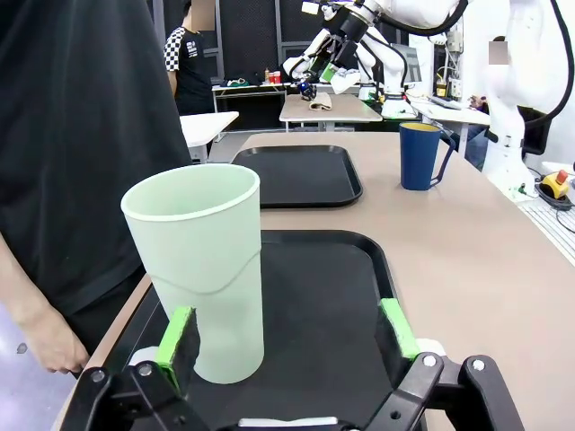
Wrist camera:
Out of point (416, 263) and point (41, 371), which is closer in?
point (416, 263)
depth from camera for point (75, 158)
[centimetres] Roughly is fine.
~34 centimetres
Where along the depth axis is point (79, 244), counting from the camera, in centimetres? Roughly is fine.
~36 centimetres
